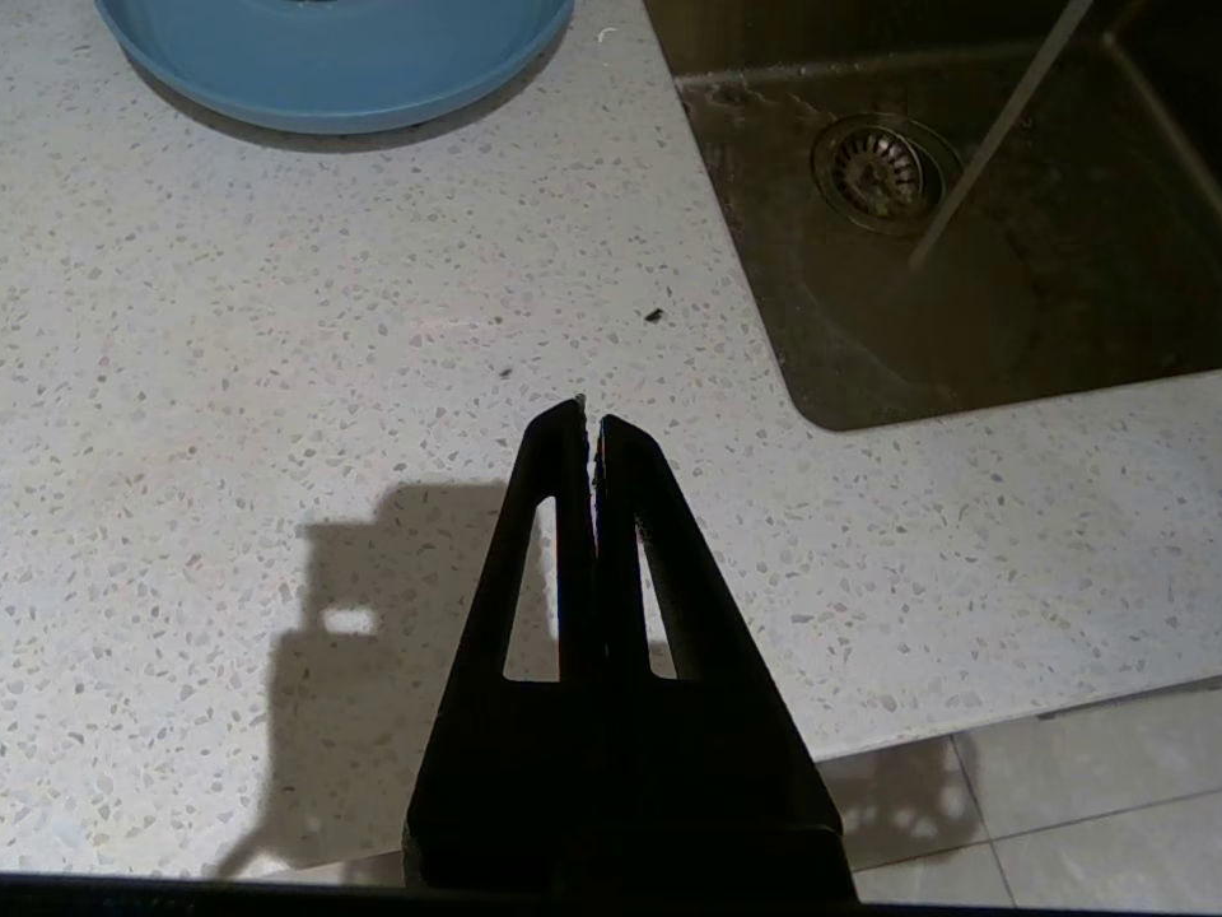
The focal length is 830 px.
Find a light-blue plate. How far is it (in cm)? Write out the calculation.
Location: (336, 64)
Edge pixels: (140, 68), (526, 68)
Size in the image = 526 - 140 = 386 px
Physical size ~ 13.7 cm
Depth = focal length * physical size / size in the image = 830 * 13.7 / 386 = 29.5 cm
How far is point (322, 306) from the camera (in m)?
0.278
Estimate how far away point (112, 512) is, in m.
0.246
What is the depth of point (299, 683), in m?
0.230
